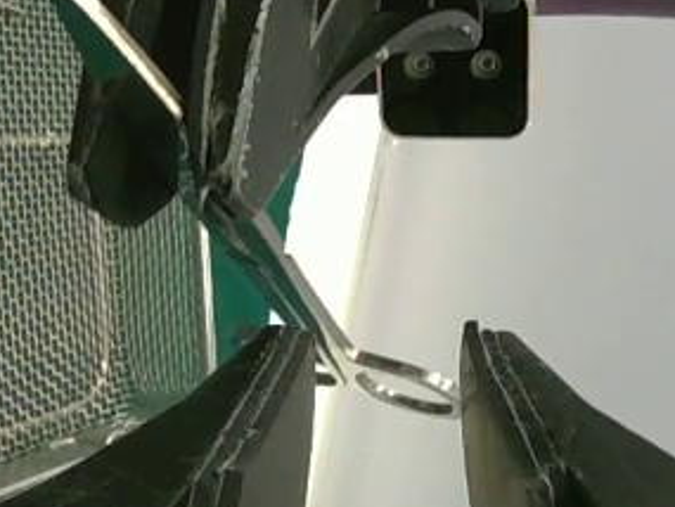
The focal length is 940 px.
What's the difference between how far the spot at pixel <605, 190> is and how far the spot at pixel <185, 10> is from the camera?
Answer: roughly 656 mm
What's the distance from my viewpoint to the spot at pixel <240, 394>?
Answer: roughly 110 mm
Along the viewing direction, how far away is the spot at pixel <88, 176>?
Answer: roughly 114 mm
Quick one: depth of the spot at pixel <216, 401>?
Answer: roughly 108 mm
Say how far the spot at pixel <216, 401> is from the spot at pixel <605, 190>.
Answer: roughly 712 mm
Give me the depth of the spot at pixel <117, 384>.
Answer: roughly 562 mm
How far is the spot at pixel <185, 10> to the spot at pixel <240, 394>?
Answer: roughly 49 mm
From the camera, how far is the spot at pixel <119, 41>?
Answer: roughly 102 mm
